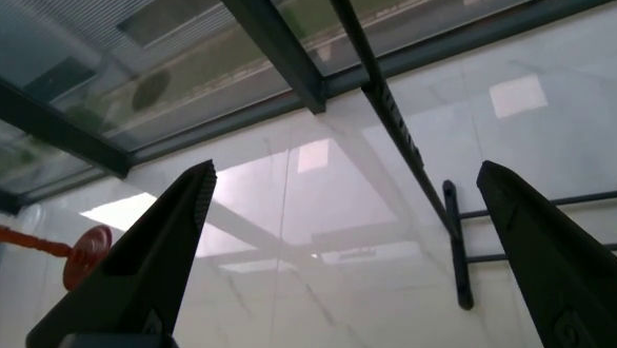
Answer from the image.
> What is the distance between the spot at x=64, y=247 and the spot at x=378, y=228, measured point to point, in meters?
1.62 m.
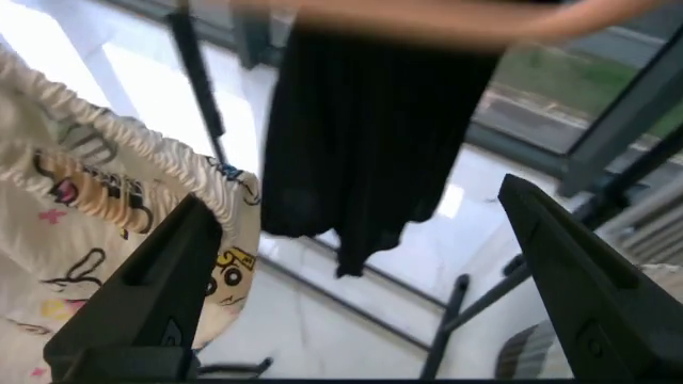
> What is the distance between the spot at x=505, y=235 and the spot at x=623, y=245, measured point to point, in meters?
0.49 m.
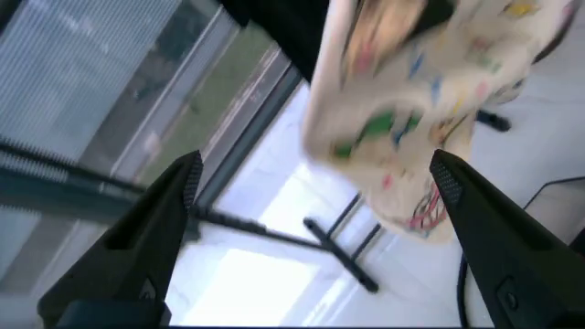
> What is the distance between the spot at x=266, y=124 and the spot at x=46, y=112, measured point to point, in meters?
0.88 m.
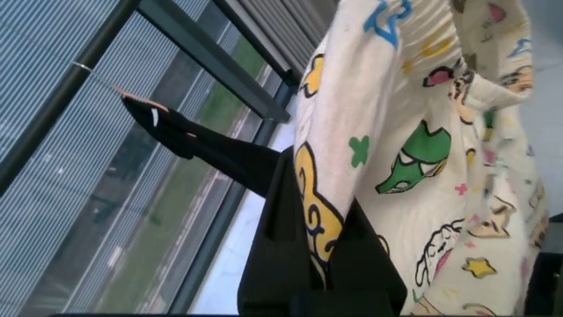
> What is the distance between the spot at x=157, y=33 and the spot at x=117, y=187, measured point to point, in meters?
0.71 m.
